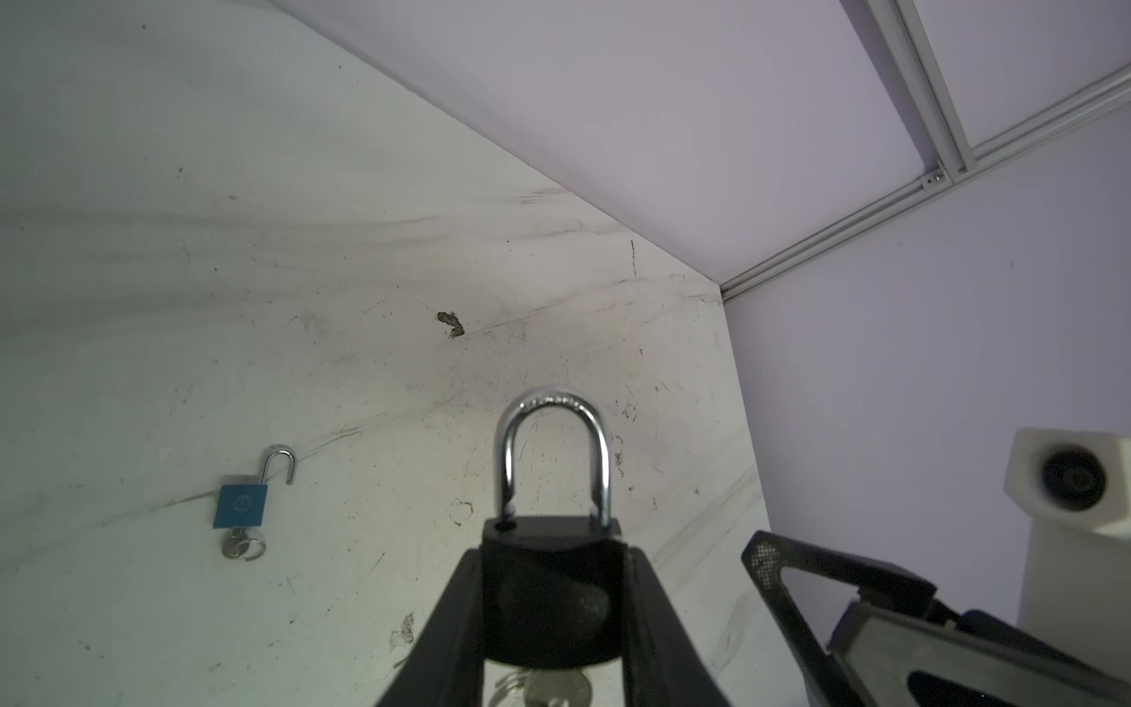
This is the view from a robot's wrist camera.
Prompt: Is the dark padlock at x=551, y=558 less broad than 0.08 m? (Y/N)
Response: Y

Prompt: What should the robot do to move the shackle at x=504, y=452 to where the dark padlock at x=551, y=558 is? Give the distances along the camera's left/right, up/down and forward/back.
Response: Right: 0.011 m, then down: 0.018 m, then back: 0.011 m

